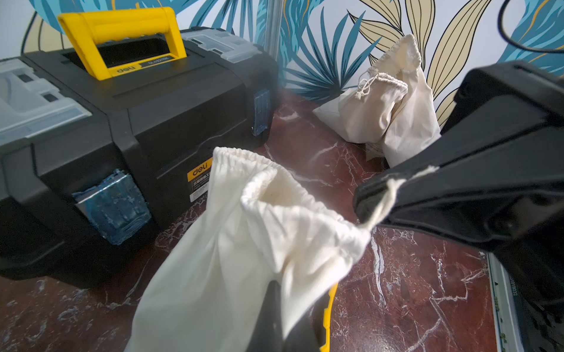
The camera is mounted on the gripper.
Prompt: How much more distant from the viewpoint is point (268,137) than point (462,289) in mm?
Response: 172 mm

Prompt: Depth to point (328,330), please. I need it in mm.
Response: 253 mm

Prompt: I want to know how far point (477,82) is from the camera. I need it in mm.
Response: 108 mm

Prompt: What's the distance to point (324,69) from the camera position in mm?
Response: 644 mm

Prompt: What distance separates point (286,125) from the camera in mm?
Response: 550 mm

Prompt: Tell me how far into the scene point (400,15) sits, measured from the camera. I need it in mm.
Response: 477 mm

